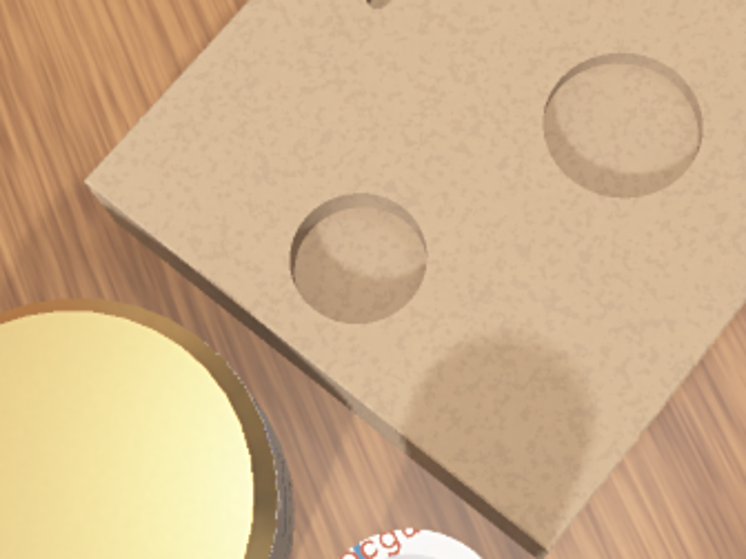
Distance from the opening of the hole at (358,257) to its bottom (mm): 8
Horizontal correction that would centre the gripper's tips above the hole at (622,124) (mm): 121
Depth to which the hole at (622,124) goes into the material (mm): 5
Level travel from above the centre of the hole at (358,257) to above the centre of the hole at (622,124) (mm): 63
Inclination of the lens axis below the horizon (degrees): 72
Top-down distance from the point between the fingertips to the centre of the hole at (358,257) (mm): 84
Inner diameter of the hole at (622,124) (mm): 34
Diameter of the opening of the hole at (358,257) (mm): 29
